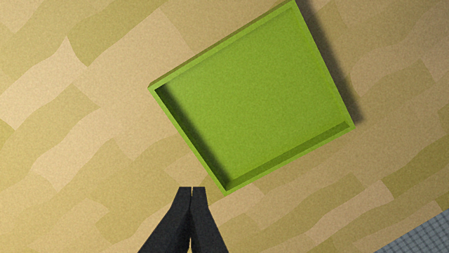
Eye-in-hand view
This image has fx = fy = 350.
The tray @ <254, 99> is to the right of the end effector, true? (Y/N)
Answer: Y.
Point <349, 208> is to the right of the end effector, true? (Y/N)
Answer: Y.
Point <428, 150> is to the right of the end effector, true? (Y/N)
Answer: Y.
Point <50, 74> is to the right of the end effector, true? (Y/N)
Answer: N.
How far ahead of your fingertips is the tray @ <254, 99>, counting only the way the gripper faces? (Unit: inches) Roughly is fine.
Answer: Approximately 10 in.
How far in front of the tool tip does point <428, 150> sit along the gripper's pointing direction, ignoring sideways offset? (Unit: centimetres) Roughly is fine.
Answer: Approximately 26 cm.
